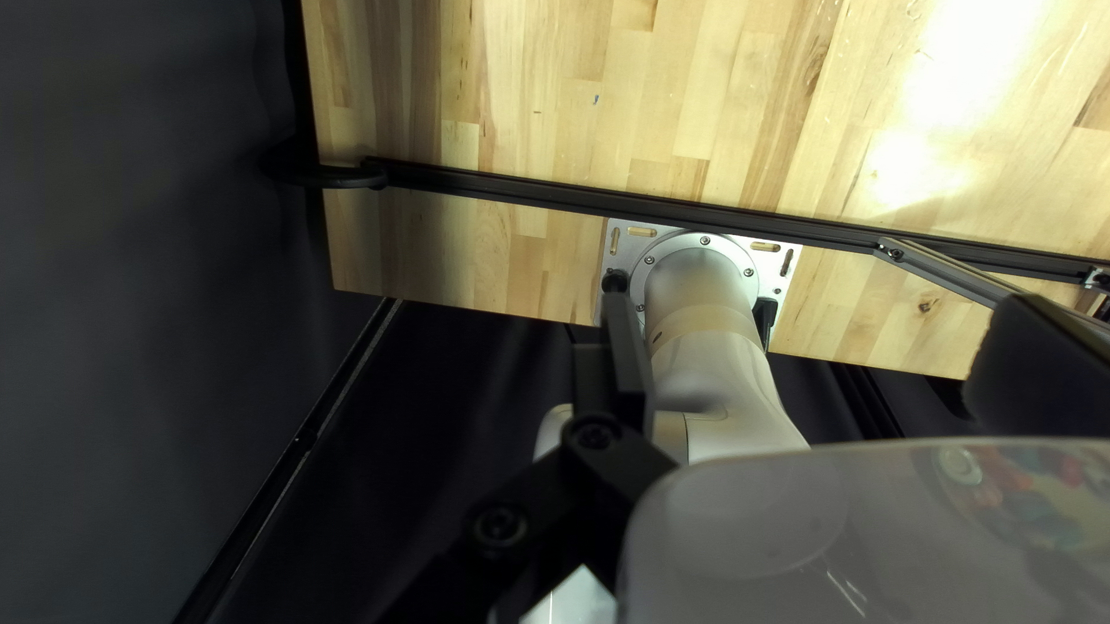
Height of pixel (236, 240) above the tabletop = 0.044 metres
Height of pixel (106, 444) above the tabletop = 0.246 metres
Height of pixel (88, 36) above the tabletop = 0.135 metres
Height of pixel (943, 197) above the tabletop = 0.000 metres
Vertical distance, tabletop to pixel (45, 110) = 0.186 metres
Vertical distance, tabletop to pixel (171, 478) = 0.207 metres
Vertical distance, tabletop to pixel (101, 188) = 0.166 metres
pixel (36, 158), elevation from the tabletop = 0.205 metres
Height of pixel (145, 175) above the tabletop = 0.125 metres
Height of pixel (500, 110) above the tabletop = 0.000 metres
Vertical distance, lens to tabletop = 0.555 metres
